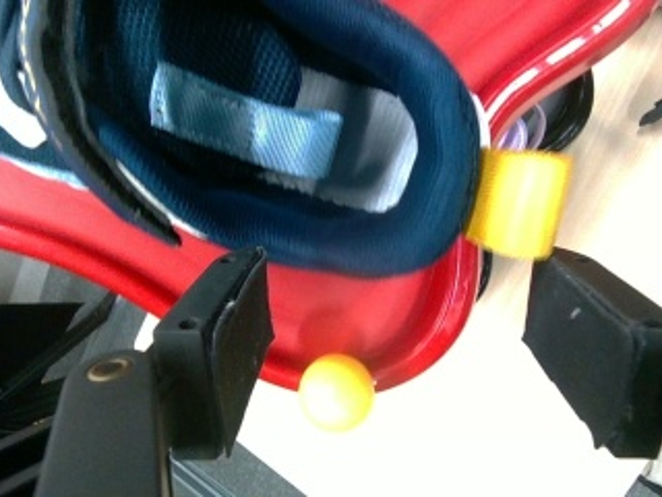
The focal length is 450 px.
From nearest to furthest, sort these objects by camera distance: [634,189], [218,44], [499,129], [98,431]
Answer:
[98,431] → [218,44] → [499,129] → [634,189]

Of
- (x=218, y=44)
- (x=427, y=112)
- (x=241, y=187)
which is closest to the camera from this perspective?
(x=427, y=112)

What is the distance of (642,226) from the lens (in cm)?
43.0

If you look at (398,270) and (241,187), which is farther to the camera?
(241,187)

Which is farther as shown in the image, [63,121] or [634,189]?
[634,189]

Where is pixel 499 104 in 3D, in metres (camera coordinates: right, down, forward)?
(0.070, -0.060, 0.183)

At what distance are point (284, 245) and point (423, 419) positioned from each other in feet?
1.462

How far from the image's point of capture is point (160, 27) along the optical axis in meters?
0.118

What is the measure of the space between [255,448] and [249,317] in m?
0.563

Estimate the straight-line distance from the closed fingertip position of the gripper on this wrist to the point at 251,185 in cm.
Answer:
5.8

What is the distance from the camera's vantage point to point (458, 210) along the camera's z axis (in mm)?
91

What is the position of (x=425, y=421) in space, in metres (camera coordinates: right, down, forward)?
(0.108, 0.198, 0.509)

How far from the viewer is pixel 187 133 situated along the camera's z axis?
0.132m

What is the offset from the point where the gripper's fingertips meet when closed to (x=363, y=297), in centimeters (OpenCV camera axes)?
(-0.2, 1.3, 8.1)

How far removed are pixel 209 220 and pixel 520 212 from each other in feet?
0.272

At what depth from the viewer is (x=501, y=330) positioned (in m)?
0.478

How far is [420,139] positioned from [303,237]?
4.5cm

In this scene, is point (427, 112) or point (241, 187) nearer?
point (427, 112)

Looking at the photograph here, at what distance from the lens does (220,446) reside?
73 millimetres

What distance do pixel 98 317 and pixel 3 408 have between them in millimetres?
320

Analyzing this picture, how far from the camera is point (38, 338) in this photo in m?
1.329

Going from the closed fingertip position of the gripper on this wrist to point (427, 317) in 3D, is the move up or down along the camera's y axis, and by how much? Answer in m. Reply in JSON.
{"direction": "down", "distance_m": 0.023}

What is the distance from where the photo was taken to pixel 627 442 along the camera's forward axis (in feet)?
0.223

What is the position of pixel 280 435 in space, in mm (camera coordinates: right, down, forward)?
(-64, 238, 573)

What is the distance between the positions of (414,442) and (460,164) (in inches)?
19.41

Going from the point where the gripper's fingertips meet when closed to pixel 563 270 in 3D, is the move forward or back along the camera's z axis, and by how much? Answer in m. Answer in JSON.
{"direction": "back", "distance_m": 0.031}

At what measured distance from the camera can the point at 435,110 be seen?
90 millimetres
